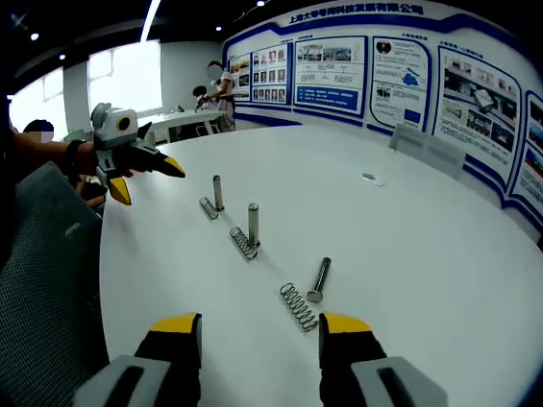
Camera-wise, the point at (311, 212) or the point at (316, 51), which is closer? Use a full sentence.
Comparing the point at (311, 212) and the point at (316, 51), the smaller distance from the camera belongs to the point at (311, 212).

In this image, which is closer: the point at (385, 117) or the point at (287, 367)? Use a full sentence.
Of the point at (385, 117) and the point at (287, 367), nearest the camera position is the point at (287, 367).

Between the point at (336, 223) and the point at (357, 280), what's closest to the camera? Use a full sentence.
Comparing the point at (336, 223) with the point at (357, 280), the nearer to the camera is the point at (357, 280).

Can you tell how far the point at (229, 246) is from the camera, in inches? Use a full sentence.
From the look of it, the point at (229, 246) is 9.9 in from the camera.

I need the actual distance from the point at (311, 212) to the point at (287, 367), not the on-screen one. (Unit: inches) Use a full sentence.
The vector from the point at (311, 212) to the point at (287, 367) has a length of 9.5 in.

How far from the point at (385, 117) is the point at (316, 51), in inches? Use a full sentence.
distance from the point at (316, 51) to the point at (385, 117) is roughly 50.0 in

